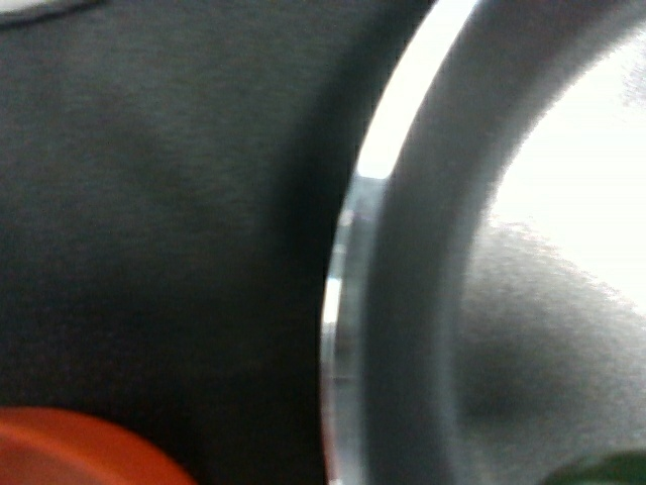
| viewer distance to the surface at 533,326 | 14.8 cm |
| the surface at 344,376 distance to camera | 11.4 cm |
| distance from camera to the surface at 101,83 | 14.8 cm |
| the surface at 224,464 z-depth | 14.9 cm |
